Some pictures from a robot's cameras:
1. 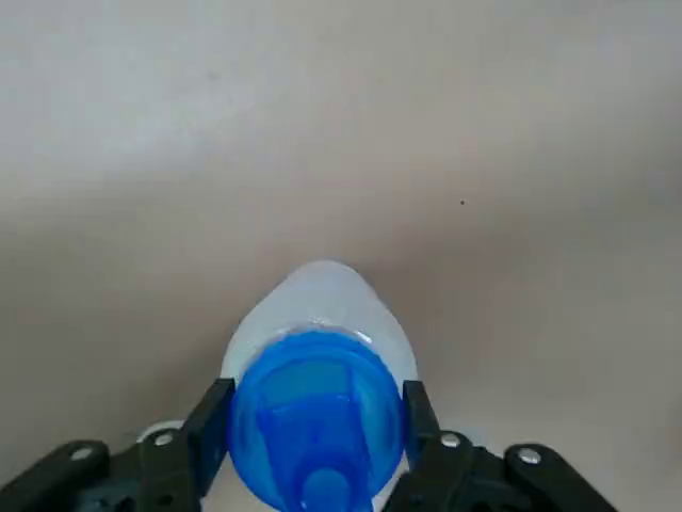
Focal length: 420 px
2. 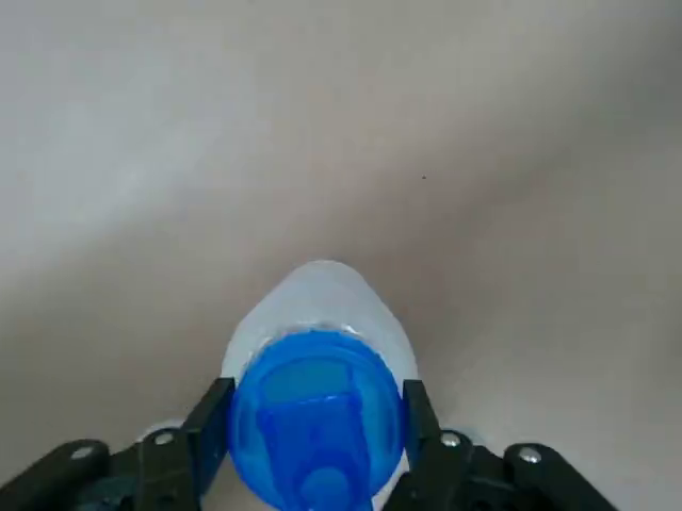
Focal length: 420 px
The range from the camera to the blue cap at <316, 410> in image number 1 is 13.9 cm.
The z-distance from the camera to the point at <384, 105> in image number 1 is 35.9 cm.
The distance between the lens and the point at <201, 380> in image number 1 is 39.9 cm.
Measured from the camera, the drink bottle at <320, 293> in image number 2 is 21.4 cm away.
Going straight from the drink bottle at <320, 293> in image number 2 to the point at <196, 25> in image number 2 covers 30.2 cm.
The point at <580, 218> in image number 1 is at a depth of 38.1 cm.
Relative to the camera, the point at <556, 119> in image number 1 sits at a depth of 36.5 cm.
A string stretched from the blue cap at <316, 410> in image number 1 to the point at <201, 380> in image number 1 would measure 29.6 cm.
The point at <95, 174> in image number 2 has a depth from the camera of 38.2 cm.
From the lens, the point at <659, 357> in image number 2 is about 44.9 cm away.
